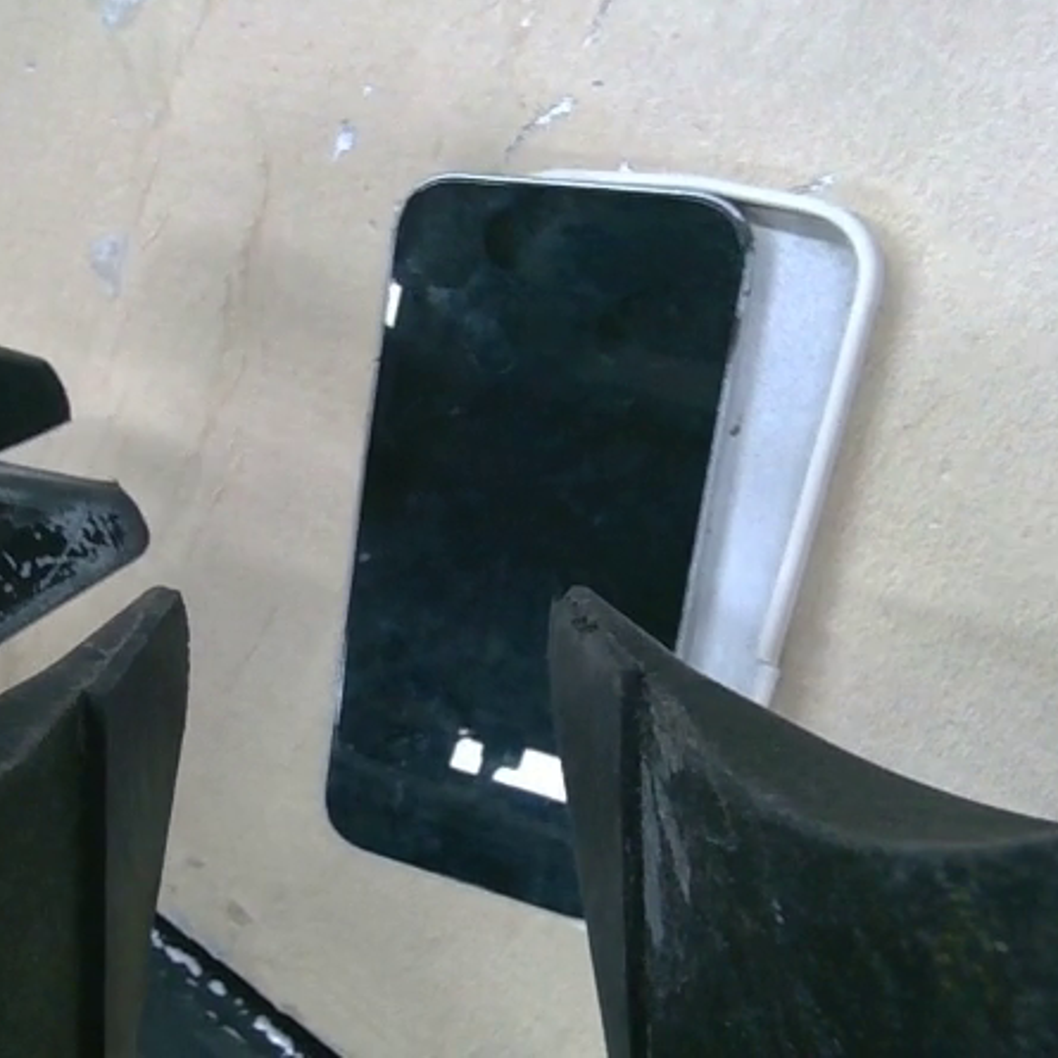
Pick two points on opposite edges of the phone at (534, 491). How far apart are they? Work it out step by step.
True size ~ 14.4 cm
Endpoints: (476, 885), (581, 185)
Size in the image = sqrt((581 - 476)**2 + (885 - 185)**2) = 708 px
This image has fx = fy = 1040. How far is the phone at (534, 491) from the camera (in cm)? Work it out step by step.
Distance from the camera = focal length * true size / size in the image = 1040 * 14.4 / 708 = 21.2 cm
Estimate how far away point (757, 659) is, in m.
0.201
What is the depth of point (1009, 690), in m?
0.178
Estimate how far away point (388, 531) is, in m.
0.220
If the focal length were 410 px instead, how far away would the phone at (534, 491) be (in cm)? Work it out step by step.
Distance from the camera = focal length * true size / size in the image = 410 * 14.4 / 708 = 8.3 cm
